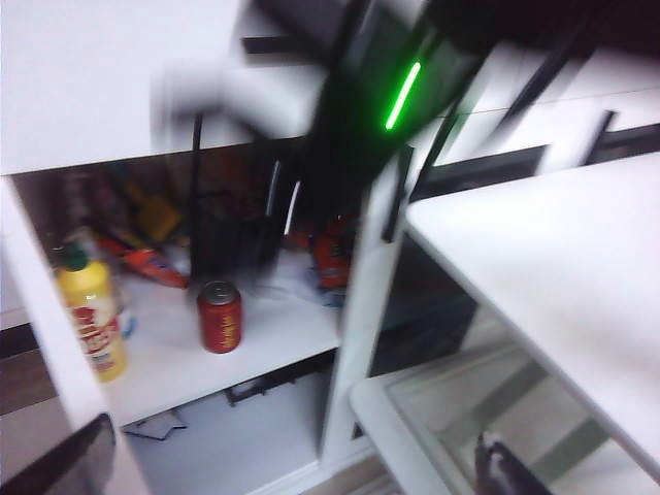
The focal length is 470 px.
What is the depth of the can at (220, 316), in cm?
71.1
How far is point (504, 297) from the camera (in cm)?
50.4
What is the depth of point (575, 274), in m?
0.545
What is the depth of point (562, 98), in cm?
62.9
